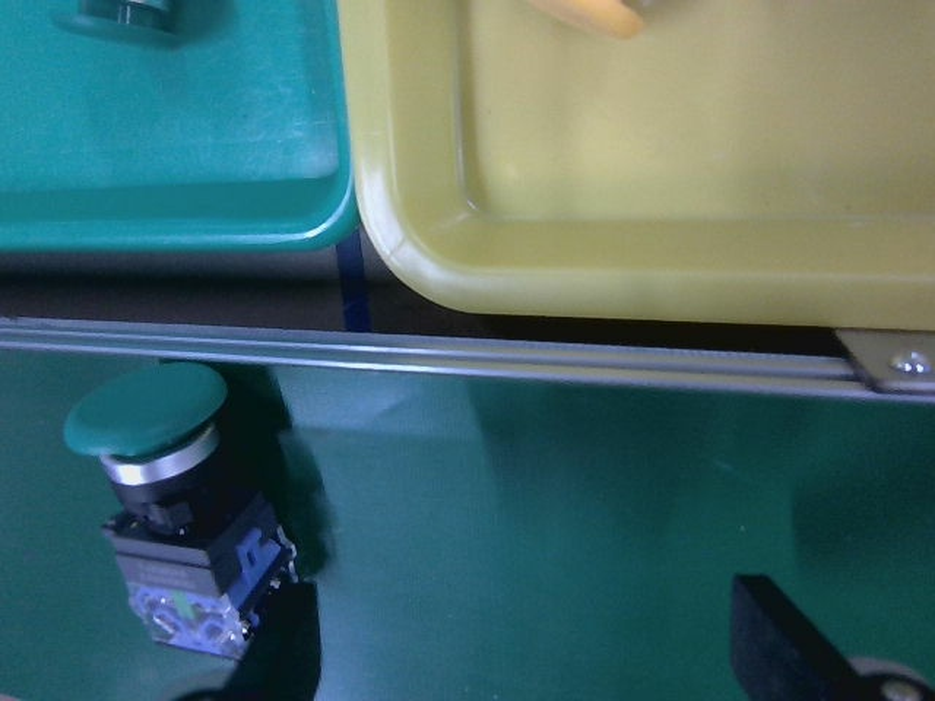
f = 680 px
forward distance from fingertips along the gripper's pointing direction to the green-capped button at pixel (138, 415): 3 centimetres
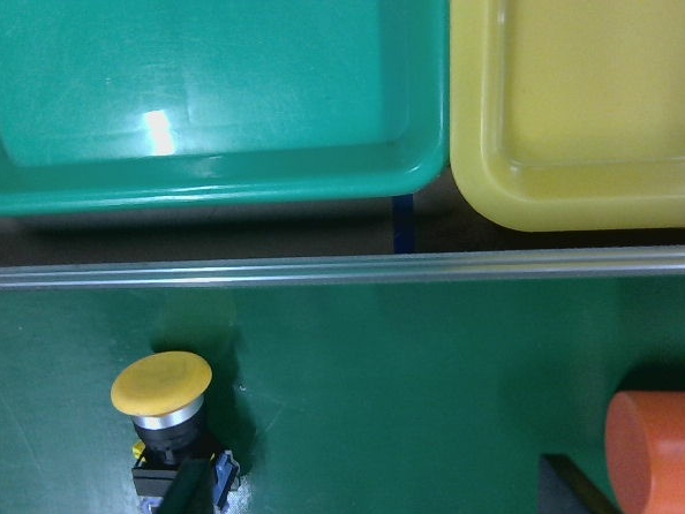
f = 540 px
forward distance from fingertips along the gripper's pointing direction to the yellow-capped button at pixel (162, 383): 5 centimetres
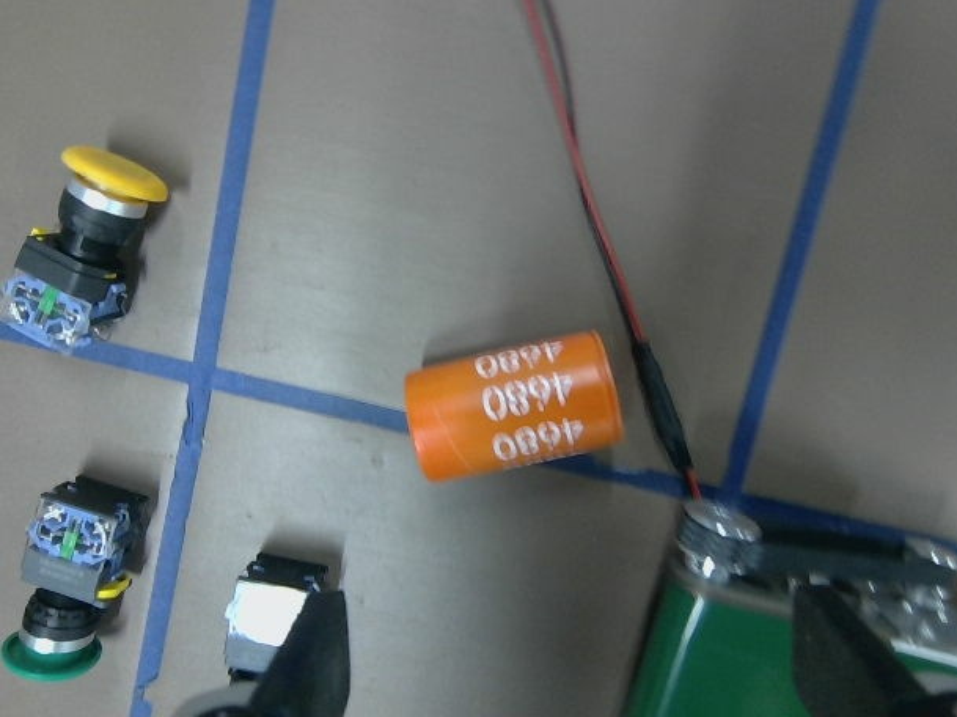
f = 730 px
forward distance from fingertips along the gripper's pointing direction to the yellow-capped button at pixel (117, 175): 11 centimetres
